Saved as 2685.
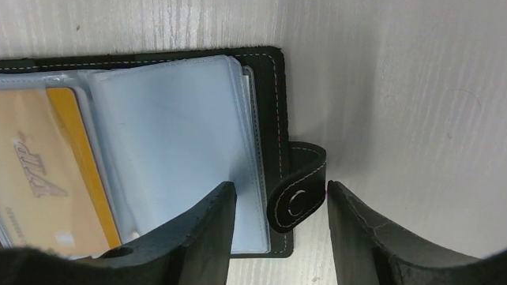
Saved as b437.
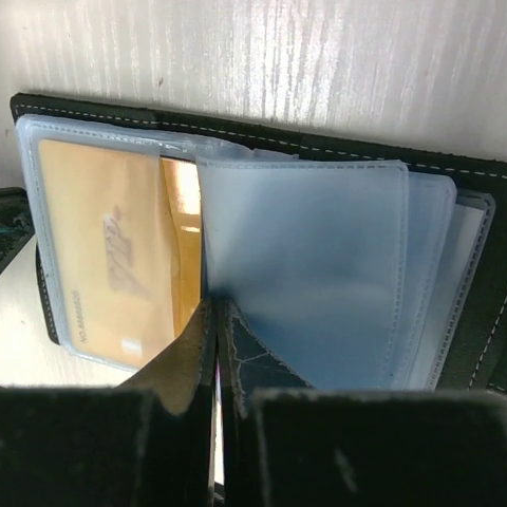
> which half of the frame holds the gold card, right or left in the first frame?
left
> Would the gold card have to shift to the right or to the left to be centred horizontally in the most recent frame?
right
